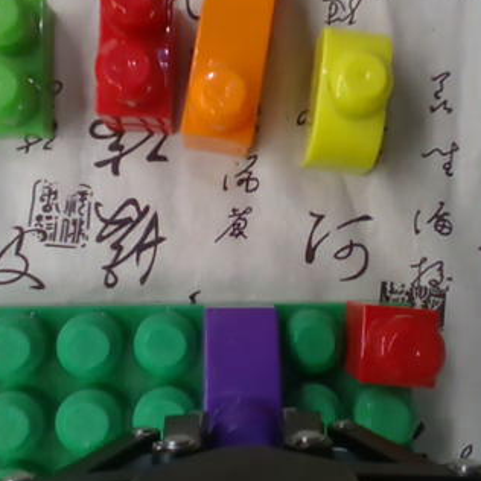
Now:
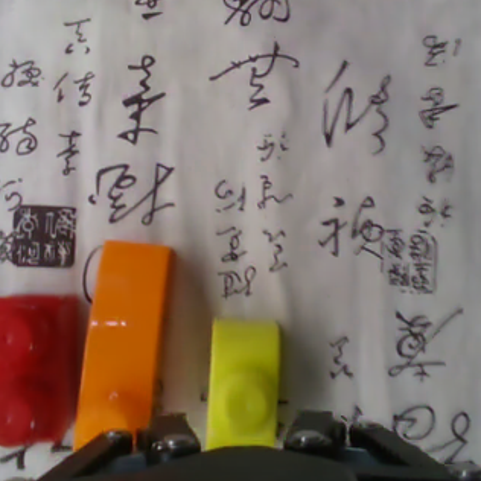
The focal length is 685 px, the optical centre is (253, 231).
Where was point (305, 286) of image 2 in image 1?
[409, 18]
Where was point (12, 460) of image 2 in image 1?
[109, 165]
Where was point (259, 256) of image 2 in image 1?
out of view
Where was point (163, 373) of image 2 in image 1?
[262, 93]
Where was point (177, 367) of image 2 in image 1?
[276, 88]
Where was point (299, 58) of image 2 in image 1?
out of view
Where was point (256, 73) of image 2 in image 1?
out of view
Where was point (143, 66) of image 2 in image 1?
out of view
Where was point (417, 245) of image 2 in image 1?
out of view
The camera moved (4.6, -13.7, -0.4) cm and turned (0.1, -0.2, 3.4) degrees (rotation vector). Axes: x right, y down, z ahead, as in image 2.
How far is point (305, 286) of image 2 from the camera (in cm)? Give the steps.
Match in image 1: (409, 18)
Lens distortion: small
With the camera's turn undone = (409, 18) rotated by (-0.1, 0.2, -3.4) degrees = (399, 10)
Parallax in y = 10 - 286 = -276 px
Pixels from centre = 10 - 231 = -221 px
Depth = (focal length * move down - pixels from centre * move ahead) / parallax = (685 * (-13.7) - (-221) * (-0.4)) / (-276) = (-9384.5 - 88.4) / (-276) = -9472.9 / (-276) = 34.3 cm
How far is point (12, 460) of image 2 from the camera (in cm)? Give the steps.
Match in image 1: (109, 165)
Lens distortion: small
With the camera's turn undone = (109, 165) rotated by (-0.1, 0.2, -3.4) degrees = (108, 175)
Parallax in y = 175 - 460 = -285 px
Pixels from centre = 175 - 231 = -56 px
Depth = (focal length * move down - pixels from centre * move ahead) / parallax = (685 * (-13.7) - (-56) * (-0.4)) / (-285) = (-9384.5 - 22.4) / (-285) = -9406.9 / (-285) = 33.0 cm
